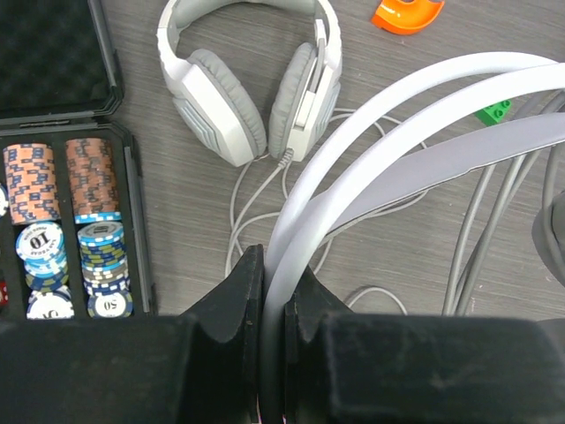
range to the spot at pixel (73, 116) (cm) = 34
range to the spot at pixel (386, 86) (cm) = 46
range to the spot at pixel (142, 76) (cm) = 41
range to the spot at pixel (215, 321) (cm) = 8
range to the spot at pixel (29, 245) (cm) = 34
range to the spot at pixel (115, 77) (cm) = 34
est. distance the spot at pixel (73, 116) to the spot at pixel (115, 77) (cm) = 5
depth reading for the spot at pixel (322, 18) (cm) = 38
